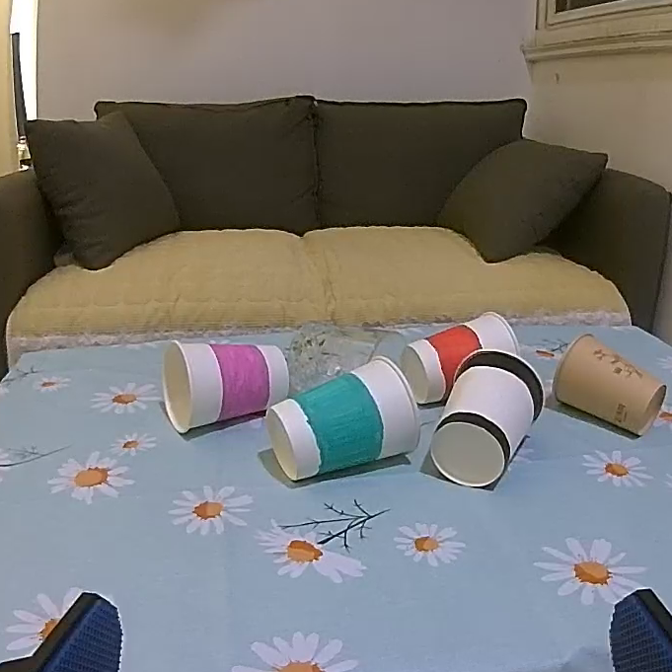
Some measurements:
Since the brown cup located at (595,380) won't move, the teal-banded cup located at (354,420) must go to the right in the image to meet it.
Relative to the teal-banded cup located at (354,420), the black-rimmed white cup located at (496,398) is on the right in the image.
